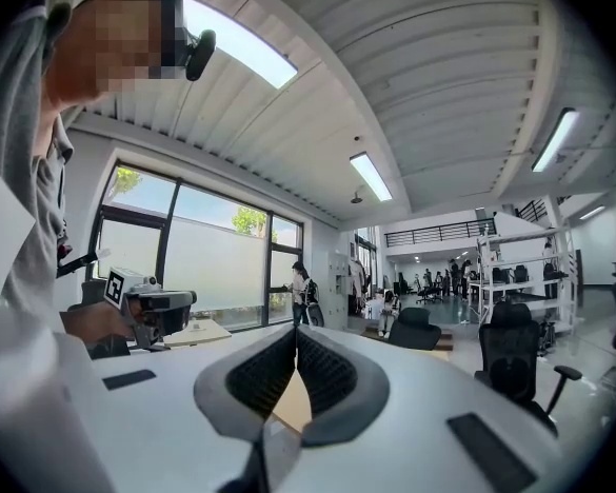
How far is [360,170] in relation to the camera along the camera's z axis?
1719mm

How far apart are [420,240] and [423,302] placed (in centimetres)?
227.7

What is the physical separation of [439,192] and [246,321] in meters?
4.31

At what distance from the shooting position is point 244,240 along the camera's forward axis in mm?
2554

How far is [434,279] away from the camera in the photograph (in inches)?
208.33

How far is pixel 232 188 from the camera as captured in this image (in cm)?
211.7

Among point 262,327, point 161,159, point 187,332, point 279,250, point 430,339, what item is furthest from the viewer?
point 279,250

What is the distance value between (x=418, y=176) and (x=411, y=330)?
7.706 feet

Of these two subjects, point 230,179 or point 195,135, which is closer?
point 195,135

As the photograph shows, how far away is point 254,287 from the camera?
2599mm

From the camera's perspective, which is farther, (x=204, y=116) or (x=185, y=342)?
(x=204, y=116)

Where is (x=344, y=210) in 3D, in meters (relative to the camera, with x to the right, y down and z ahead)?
(0.876, -0.859, 3.678)

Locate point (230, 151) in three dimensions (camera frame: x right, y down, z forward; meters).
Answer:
(-1.013, -1.266, 1.773)

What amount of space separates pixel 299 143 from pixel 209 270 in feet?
6.92

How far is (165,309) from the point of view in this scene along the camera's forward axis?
0.674 ft

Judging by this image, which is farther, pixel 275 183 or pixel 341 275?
pixel 341 275

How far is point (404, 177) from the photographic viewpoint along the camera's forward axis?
7.300ft

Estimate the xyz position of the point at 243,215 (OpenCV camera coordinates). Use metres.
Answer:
(-1.100, -0.537, 2.573)

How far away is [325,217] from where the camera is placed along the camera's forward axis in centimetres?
379.7

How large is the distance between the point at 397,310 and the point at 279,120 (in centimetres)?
390.9

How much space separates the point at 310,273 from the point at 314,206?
1.45 metres

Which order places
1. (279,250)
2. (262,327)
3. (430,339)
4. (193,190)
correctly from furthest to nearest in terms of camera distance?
(279,250) → (262,327) → (193,190) → (430,339)

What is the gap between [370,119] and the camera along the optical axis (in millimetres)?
1205
